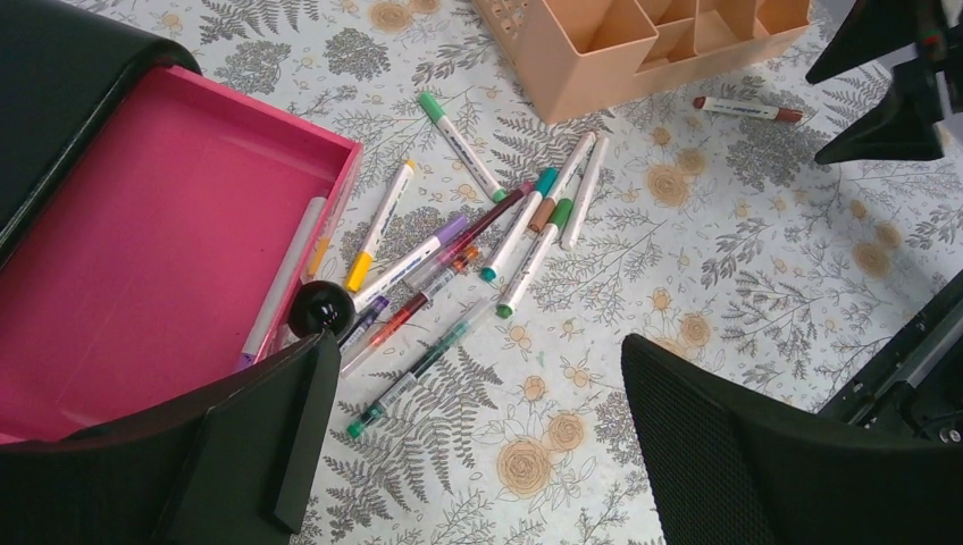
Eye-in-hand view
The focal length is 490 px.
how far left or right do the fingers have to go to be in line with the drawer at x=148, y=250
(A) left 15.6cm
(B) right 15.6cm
A

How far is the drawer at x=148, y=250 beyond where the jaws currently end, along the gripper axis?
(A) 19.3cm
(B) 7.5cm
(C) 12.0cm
B

